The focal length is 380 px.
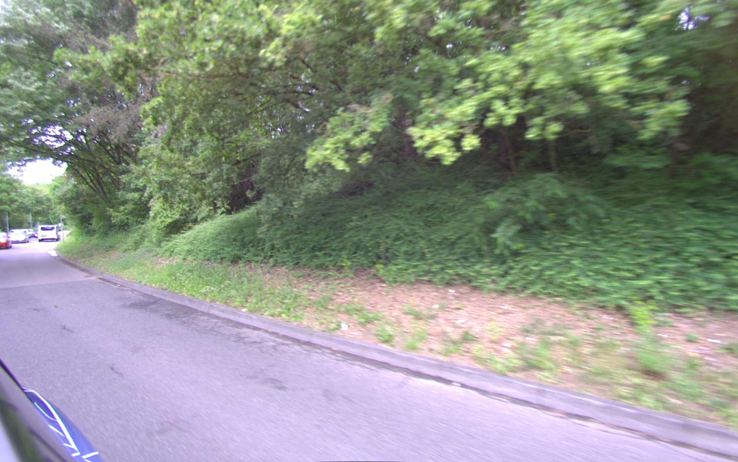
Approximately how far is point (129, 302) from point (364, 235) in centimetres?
568

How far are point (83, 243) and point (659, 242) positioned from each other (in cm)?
3339

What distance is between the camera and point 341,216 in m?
8.52

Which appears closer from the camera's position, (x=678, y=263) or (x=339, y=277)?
(x=678, y=263)

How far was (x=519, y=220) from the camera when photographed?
5476 millimetres

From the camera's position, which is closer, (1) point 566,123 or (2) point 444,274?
(1) point 566,123

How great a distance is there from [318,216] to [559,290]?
18.5ft

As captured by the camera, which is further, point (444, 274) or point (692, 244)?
point (444, 274)

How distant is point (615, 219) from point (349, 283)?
13.7ft

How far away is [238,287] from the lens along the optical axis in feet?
24.9

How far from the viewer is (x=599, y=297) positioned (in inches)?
179

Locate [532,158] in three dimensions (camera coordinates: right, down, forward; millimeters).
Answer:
(3292, -1356, 7467)

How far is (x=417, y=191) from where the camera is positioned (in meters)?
8.37

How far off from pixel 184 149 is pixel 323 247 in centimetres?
820

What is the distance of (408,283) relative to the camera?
6183mm

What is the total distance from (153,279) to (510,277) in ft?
29.3

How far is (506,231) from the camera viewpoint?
230 inches

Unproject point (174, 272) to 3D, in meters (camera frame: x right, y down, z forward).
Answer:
(-5.08, 1.11, 10.30)

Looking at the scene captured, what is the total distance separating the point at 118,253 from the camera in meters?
17.3

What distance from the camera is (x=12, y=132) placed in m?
19.4

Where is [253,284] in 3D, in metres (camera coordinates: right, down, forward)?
(-2.27, 1.09, 7.90)

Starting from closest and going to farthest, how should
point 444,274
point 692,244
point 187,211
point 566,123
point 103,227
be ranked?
point 566,123 < point 692,244 < point 444,274 < point 187,211 < point 103,227

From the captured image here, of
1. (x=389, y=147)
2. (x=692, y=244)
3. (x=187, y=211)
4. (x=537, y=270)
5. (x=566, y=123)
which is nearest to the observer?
(x=566, y=123)
